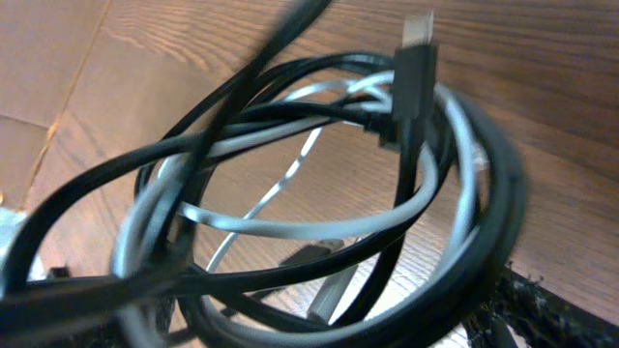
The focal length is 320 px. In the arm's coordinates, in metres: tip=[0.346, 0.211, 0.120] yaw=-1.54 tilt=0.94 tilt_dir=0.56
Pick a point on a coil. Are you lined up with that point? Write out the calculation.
Coil: at (319, 193)
Going straight down, the gripper lands at: (425, 287)
Offset right in the image ≈ -0.075 m
Offset up in the image ≈ 0.071 m
Image right, in the arm's axes = (cos(yaw), sin(yaw)) = (cos(-1.54), sin(-1.54)) = (0.031, -1.000)
Image up, in the arm's axes = (-sin(yaw), cos(yaw)) = (1.000, 0.031)
Move = offset right · image right + offset up · image up = -0.075 · (0.031, -1.000) + 0.071 · (1.000, 0.031) = (0.069, 0.077) m
Target = tip + move = (0.346, 0.211) + (0.069, 0.077) = (0.415, 0.288) m
Length of the move = √(0.069² + 0.077²) = 0.103 m
Lined up (within 0.02 m)? 0.103 ≥ 0.02, so no
